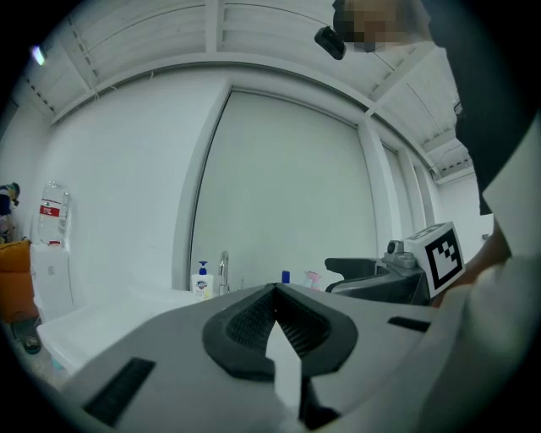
**Question:** I need to know which is nearer the camera, the pink spray bottle at (314, 278) or the point at (289, 192). Answer in a sentence.
**Answer:** Comparing how far the pink spray bottle at (314, 278) and the point at (289, 192) are from the camera, the nearer is the pink spray bottle at (314, 278).

**Question:** The point at (209, 179) closer than 1.7 m to the lens? (yes/no)
**Answer:** Yes.

**Question:** How far is the point at (258, 123) from where the picture was taken in m? Answer in a sentence.
**Answer:** The z-distance from the camera to the point at (258, 123) is 0.910 m.

**Question:** Say which is nearer to the lens: the point at (319, 128) or the point at (276, 133). Answer in a sentence.
**Answer:** Comparing how far the point at (319, 128) and the point at (276, 133) are from the camera, the nearer is the point at (276, 133).

**Question:** Can you tell me which is farther away, the point at (347, 156) or the point at (317, 256)? Answer in a sentence.
**Answer:** In terms of distance to the camera, between the point at (347, 156) and the point at (317, 256) the larger belongs to the point at (347, 156).

